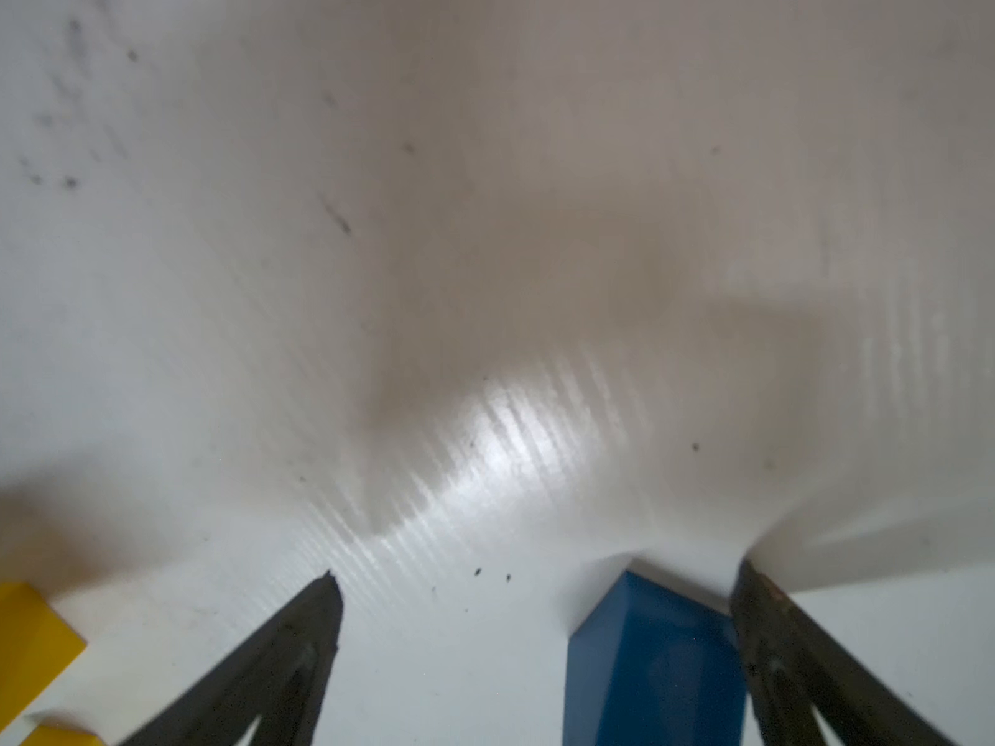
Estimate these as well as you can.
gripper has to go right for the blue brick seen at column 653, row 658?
yes
